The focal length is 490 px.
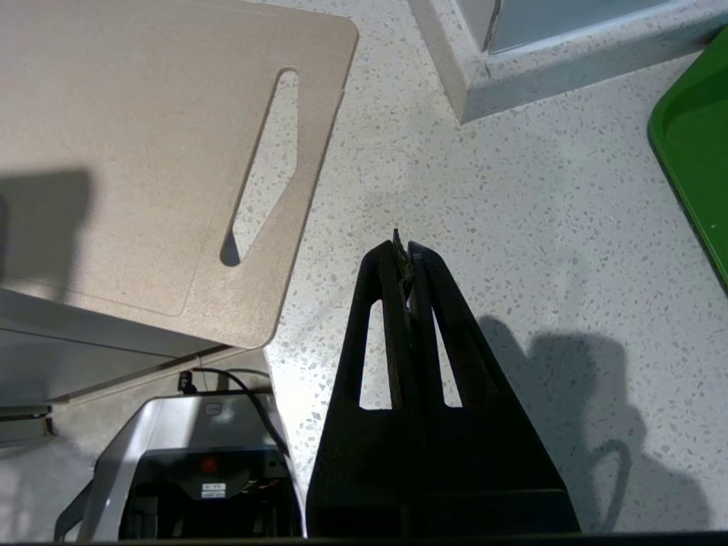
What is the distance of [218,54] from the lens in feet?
1.110

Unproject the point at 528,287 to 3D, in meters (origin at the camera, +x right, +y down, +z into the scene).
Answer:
(0.099, 0.009, 0.294)

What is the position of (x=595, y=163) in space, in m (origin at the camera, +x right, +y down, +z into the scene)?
(0.146, -0.069, 0.308)

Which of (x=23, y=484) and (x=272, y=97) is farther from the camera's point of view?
(x=23, y=484)

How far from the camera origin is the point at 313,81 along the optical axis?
1.079ft

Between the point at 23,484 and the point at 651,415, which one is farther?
the point at 23,484

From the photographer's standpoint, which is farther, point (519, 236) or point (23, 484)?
point (23, 484)

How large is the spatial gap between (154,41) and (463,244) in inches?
10.28

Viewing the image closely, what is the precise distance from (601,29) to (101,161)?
0.314m

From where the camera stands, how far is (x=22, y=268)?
28.2cm

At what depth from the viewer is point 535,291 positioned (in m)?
0.294

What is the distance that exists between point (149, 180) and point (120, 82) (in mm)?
86

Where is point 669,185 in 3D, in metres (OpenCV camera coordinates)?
(0.189, -0.054, 0.303)

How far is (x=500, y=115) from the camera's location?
1.051ft

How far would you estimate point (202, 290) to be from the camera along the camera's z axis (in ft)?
0.983

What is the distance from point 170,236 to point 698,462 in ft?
1.082

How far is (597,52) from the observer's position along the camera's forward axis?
289mm

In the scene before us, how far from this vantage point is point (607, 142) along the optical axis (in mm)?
311

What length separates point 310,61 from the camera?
335 mm

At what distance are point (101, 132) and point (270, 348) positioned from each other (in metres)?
0.179

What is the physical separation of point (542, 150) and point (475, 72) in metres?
0.069
